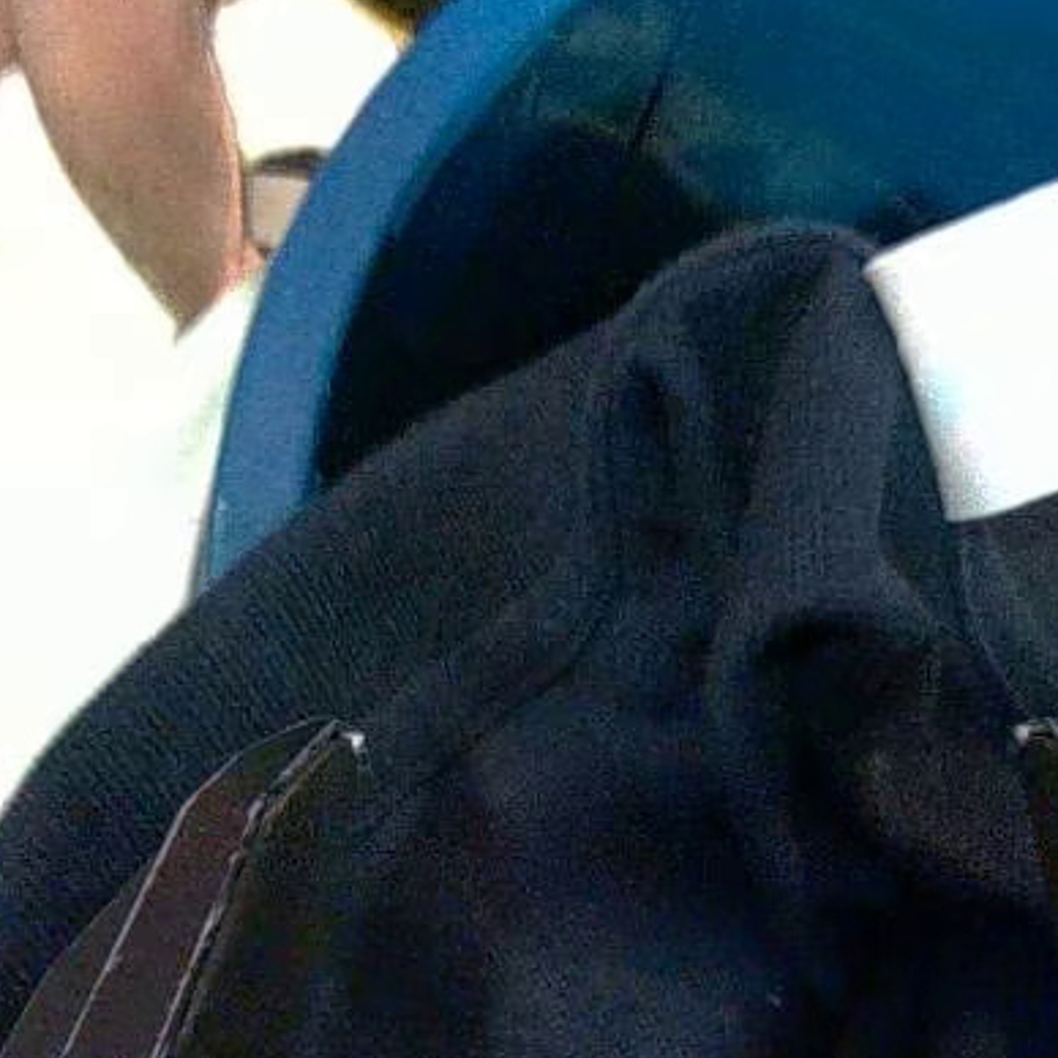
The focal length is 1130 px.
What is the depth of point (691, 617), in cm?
13.9
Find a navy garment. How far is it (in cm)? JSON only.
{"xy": [688, 988], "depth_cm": 12.9}
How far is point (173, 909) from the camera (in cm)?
7.7
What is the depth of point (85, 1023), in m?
0.07
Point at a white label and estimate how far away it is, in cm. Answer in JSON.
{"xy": [991, 298], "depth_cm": 13.4}
